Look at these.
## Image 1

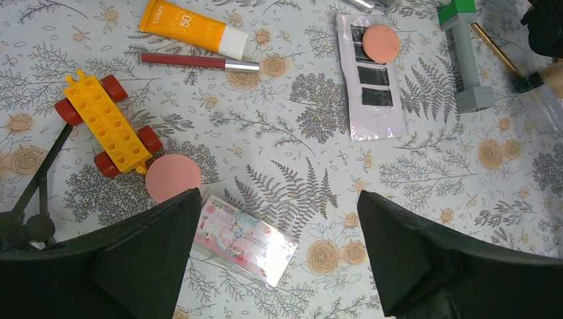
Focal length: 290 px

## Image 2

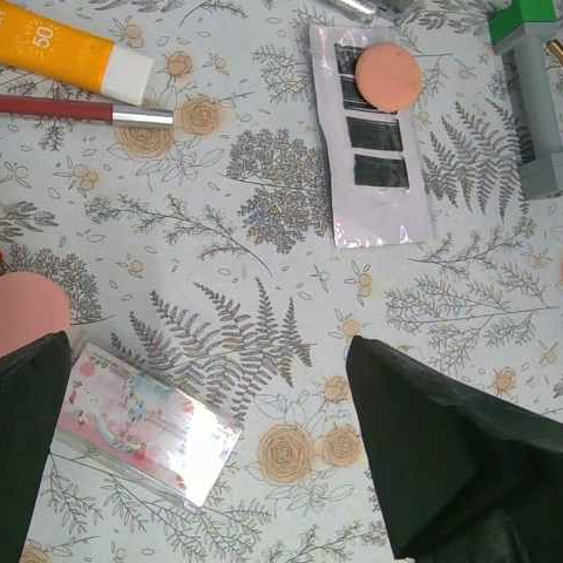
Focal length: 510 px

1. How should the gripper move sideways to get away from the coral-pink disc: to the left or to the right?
right
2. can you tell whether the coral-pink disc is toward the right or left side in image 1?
left
